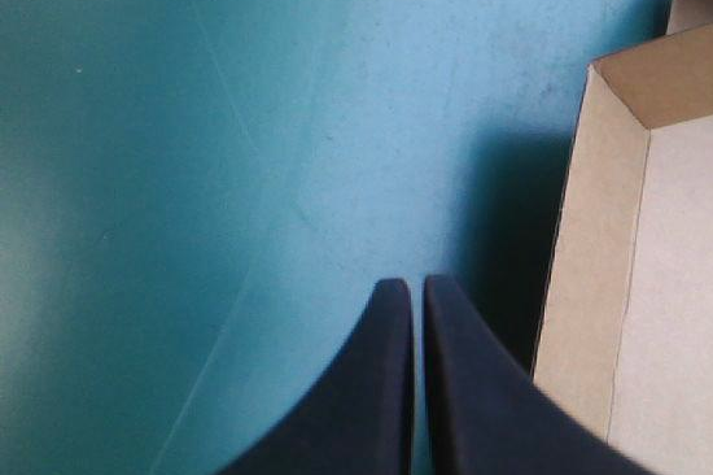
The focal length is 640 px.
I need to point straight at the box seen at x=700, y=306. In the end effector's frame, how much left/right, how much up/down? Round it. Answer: Right 7 inches, then down 5 inches.
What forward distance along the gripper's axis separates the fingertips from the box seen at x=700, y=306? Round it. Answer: Approximately 8 inches.
